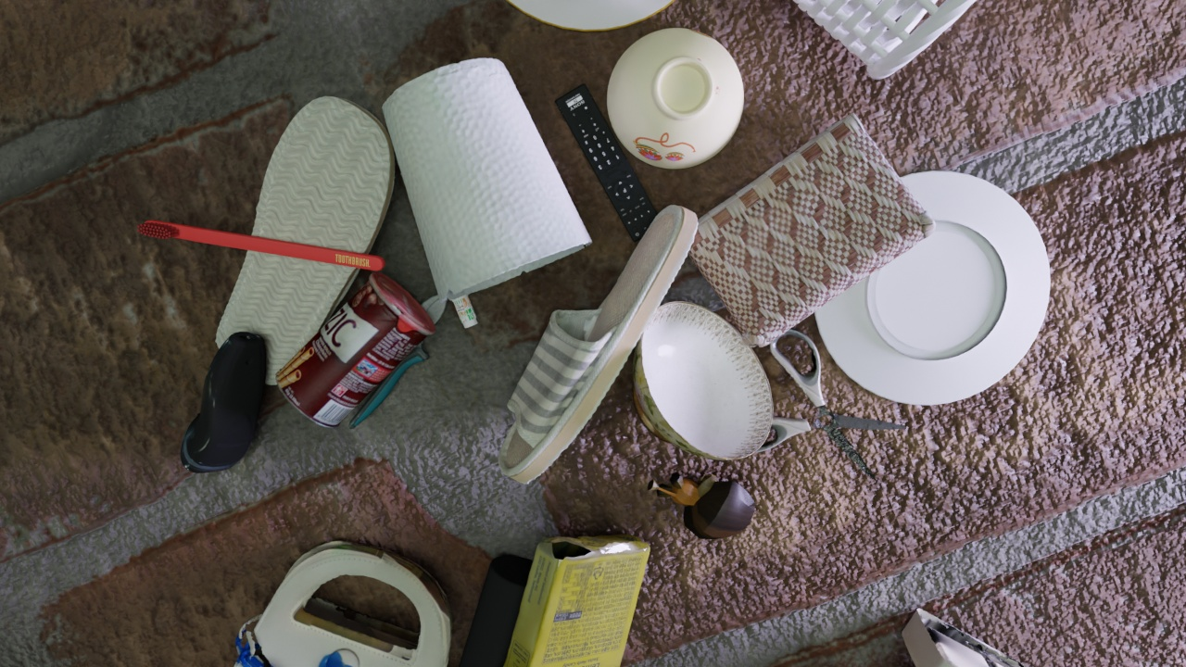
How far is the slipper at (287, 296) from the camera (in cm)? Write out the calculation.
Edge pixels: (369, 113), (267, 383)
Physical span across the view ~ 25.0 cm
Span in pixels = sqrt((369 - 267)**2 + (383 - 113)**2) = 289 px
Focal length ~ 850 px
Depth = focal length * physical span / span in pixels = 850 * 25.0 / 289 = 73.5 cm
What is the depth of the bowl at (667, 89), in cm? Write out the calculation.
Edge pixels: (674, 27), (674, 169)
Physical span across the view ~ 11.6 cm
Span in pixels = 169 - 27 = 142 px
Depth = focal length * physical span / span in pixels = 850 * 11.6 / 142 = 69.4 cm
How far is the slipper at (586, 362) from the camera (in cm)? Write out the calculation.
Edge pixels: (669, 206), (508, 477)
Physical span across the view ~ 26.6 cm
Span in pixels = sqrt((669 - 508)**2 + (477 - 206)**2) = 315 px
Depth = focal length * physical span / span in pixels = 850 * 26.6 / 315 = 71.8 cm
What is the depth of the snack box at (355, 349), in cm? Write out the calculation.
Edge pixels: (410, 293), (296, 408)
Physical span across the view ~ 13.7 cm
Span in pixels = sqrt((410 - 296)**2 + (408 - 293)**2) = 162 px
Depth = focal length * physical span / span in pixels = 850 * 13.7 / 162 = 71.9 cm
